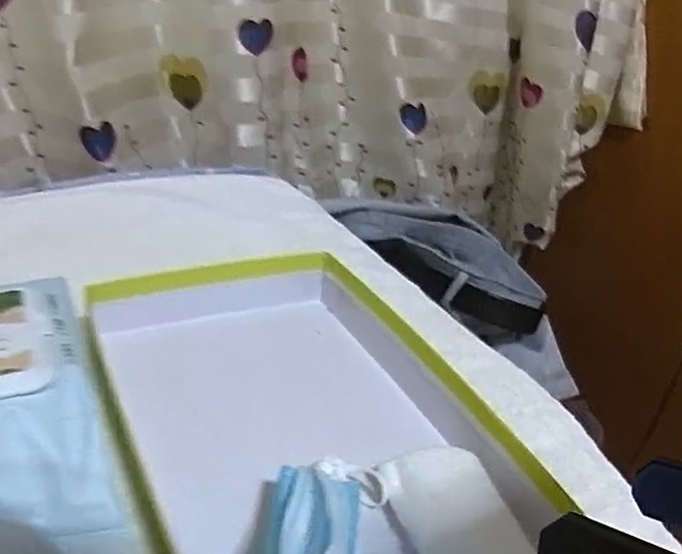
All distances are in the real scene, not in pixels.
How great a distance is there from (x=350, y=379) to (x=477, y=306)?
392 millimetres

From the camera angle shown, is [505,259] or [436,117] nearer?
[505,259]

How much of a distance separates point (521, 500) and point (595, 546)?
139mm

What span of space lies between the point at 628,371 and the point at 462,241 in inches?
17.17

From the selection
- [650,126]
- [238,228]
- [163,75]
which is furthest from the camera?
[650,126]

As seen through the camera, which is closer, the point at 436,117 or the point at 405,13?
the point at 405,13

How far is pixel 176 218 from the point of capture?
492mm

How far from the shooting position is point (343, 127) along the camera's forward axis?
919 mm

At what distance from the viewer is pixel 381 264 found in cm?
47.7

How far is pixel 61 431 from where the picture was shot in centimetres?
19.5

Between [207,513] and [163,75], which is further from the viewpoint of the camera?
[163,75]

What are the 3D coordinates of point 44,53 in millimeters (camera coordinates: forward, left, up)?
(613, 312, 265)

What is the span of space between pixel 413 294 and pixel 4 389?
297 mm

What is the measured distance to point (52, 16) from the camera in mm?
585

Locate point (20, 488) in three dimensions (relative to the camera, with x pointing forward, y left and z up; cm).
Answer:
(18.0, 10.6, -6.7)

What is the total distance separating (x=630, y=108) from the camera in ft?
3.044

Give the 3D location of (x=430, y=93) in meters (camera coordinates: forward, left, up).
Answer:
(0.908, -0.135, 0.278)

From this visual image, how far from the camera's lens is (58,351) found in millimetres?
219

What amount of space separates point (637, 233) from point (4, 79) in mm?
936

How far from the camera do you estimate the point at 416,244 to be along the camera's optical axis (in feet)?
2.381

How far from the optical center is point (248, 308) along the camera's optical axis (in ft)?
1.236

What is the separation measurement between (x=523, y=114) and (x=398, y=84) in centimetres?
22.5

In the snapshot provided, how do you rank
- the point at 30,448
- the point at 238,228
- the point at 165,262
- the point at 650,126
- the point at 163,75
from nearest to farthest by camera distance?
the point at 30,448, the point at 165,262, the point at 238,228, the point at 163,75, the point at 650,126
